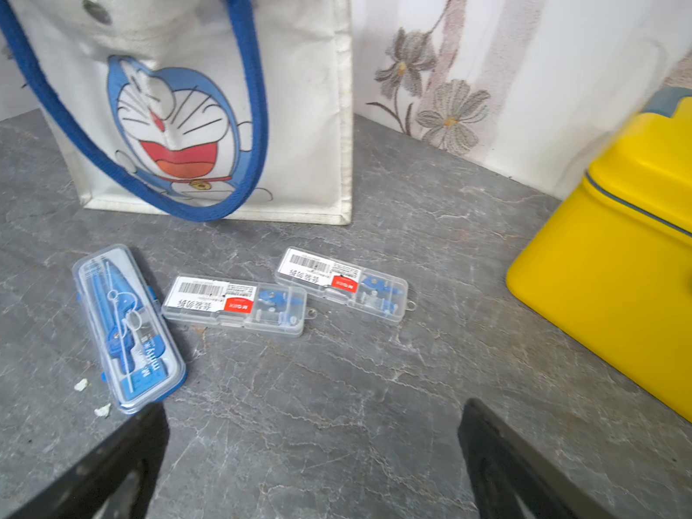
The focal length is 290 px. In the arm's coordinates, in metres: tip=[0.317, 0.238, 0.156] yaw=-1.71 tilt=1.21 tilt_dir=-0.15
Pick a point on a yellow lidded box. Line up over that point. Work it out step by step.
Yellow lidded box: pixel (629, 271)
Where the gripper would land: (303, 485)
Gap right in the picture ≈ 0.222 m
Gap up in the picture ≈ 0.104 m
Picture right, in the arm's axes = (cos(yaw), sin(yaw)) = (cos(-1.71), sin(-1.71)) = (-0.139, -0.990)
Picture up, in the arm's axes = (-sin(yaw), cos(yaw)) = (0.990, -0.139)
Move = gap right × picture right + gap up × picture up = 0.222 × (-0.139, -0.990) + 0.104 × (0.990, -0.139) = (0.072, -0.234) m
New position = tip + move = (0.317, 0.238) + (0.072, -0.234) = (0.389, 0.004) m
Distance to move = √(0.072² + (-0.234)²) = 0.245 m
Lined up already (within 0.02 m)? 0.245 ≥ 0.02, so no
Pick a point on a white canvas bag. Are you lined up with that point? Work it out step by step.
White canvas bag: pixel (291, 135)
Where the gripper would land: (303, 485)
Gap right in the picture ≈ -0.017 m
Gap up in the picture ≈ 0.222 m
Picture right, in the arm's axes = (cos(yaw), sin(yaw)) = (cos(-1.71), sin(-1.71)) = (-0.139, -0.990)
Picture up, in the arm's axes = (-sin(yaw), cos(yaw)) = (0.990, -0.139)
Move = gap right × picture right + gap up × picture up = -0.017 × (-0.139, -0.990) + 0.222 × (0.990, -0.139) = (0.222, -0.014) m
New position = tip + move = (0.317, 0.238) + (0.222, -0.014) = (0.539, 0.224) m
Distance to move = √(0.222² + (-0.014)²) = 0.222 m
Lined up (within 0.02 m)? 0.222 ≥ 0.02, so no
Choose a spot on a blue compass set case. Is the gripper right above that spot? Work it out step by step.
Blue compass set case: pixel (127, 326)
Where the gripper would land: (303, 485)
Gap right in the picture ≈ -0.152 m
Gap up in the picture ≈ 0.099 m
Picture right, in the arm's axes = (cos(yaw), sin(yaw)) = (cos(-1.71), sin(-1.71)) = (-0.139, -0.990)
Picture up, in the arm's axes = (-sin(yaw), cos(yaw)) = (0.990, -0.139)
Move = gap right × picture right + gap up × picture up = -0.152 × (-0.139, -0.990) + 0.099 × (0.990, -0.139) = (0.119, 0.137) m
New position = tip + move = (0.317, 0.238) + (0.119, 0.137) = (0.436, 0.375) m
Distance to move = √(0.119² + 0.137²) = 0.181 m
Lined up (within 0.02 m)? 0.181 ≥ 0.02, so no
